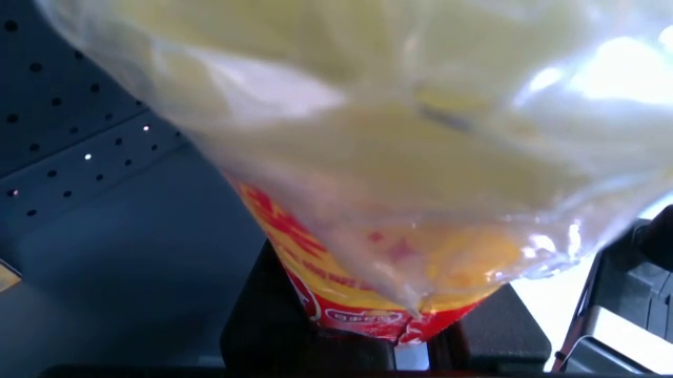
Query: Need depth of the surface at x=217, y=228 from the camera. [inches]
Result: 12 in
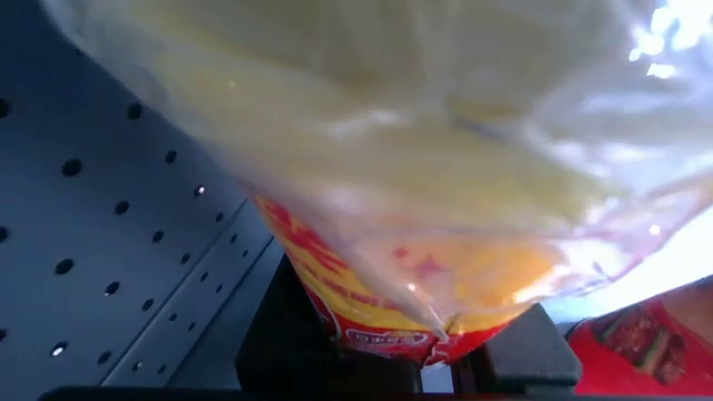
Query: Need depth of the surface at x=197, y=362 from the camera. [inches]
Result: 8 in
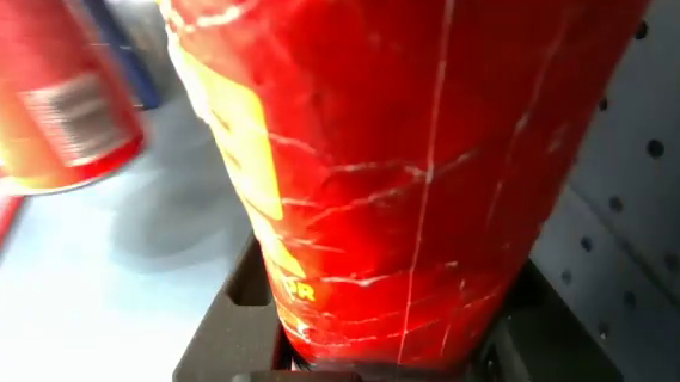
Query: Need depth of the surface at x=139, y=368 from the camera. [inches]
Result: 8 in
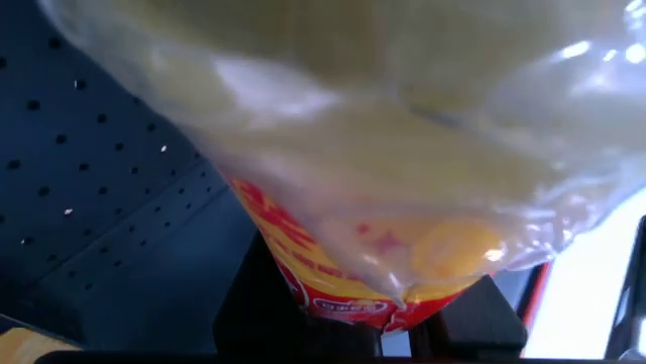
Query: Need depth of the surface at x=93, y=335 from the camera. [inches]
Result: 10 in
